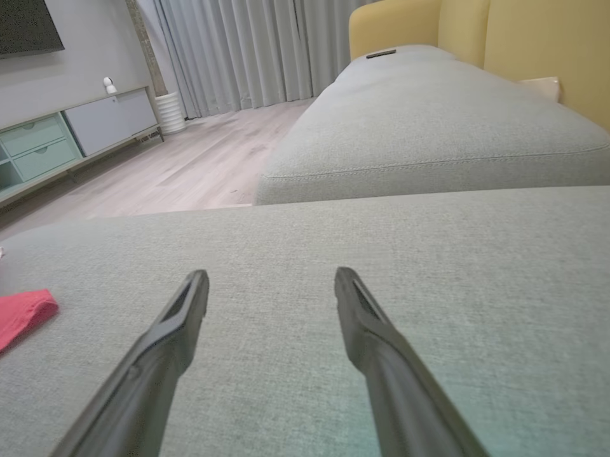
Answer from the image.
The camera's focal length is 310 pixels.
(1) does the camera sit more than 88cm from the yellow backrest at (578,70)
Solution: no
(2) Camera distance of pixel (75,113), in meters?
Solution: 2.014m
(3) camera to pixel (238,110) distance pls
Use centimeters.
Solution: 375.1cm
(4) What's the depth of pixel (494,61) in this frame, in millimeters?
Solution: 1170mm
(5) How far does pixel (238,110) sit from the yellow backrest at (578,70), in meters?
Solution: 3.544m
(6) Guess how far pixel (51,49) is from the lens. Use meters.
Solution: 2.122m
